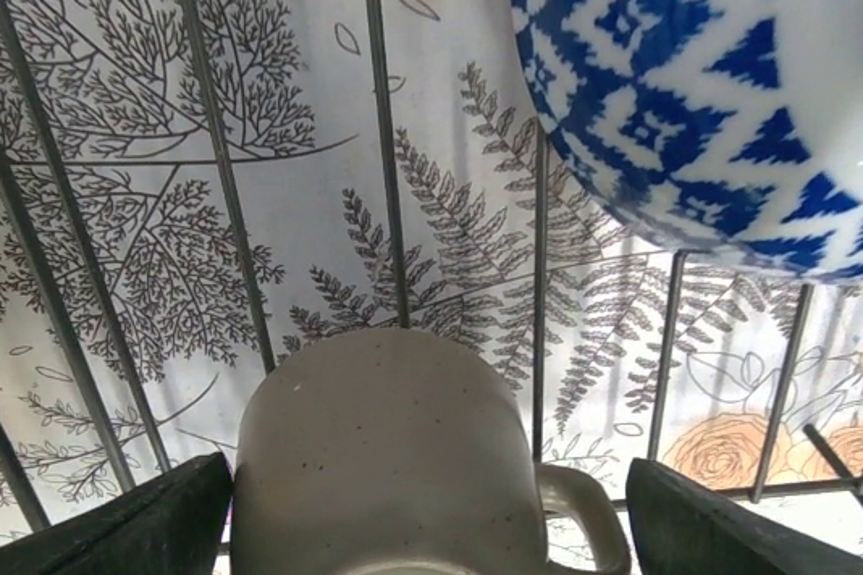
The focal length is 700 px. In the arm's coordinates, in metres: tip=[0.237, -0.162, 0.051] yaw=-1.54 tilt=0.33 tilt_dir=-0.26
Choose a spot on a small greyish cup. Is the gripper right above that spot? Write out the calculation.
Small greyish cup: pixel (391, 506)
Going straight down, the gripper lands at: (423, 471)
Error right in the picture: about -0.007 m
Error up in the picture: about 0.018 m, ignoring height (the point only appears below the landing spot because of the viewpoint)
Picture right, in the arm's axes = (cos(yaw), sin(yaw)) = (cos(-1.54), sin(-1.54)) = (0.031, -1.000)
Picture up, in the arm's axes = (-sin(yaw), cos(yaw)) = (1.000, 0.031)
Move = error right * picture right + error up * picture up = -0.007 * (0.031, -1.000) + 0.018 * (1.000, 0.031) = (0.018, 0.008) m
Goal = tip + move = (0.237, -0.162) + (0.018, 0.008) = (0.255, -0.154) m
Distance to move = sqrt(0.018^2 + 0.008^2) = 0.01970 m
Lined up (within 0.02 m)? 0.01970 < 0.02, so yes
